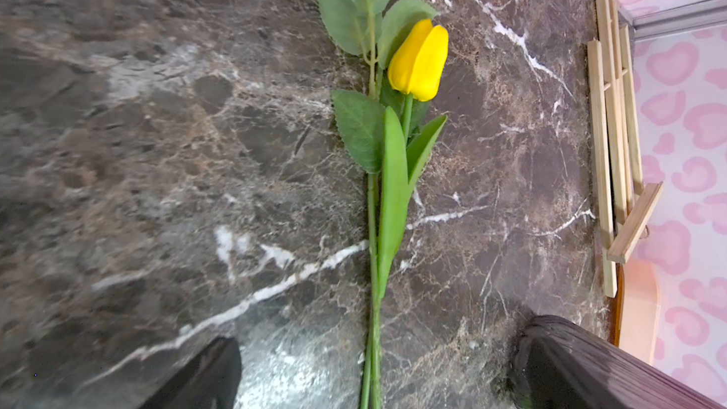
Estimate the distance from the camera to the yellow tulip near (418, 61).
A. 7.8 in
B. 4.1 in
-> A. 7.8 in
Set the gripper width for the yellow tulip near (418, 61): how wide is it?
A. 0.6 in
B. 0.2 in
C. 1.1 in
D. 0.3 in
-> C. 1.1 in
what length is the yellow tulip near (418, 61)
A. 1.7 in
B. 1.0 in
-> A. 1.7 in
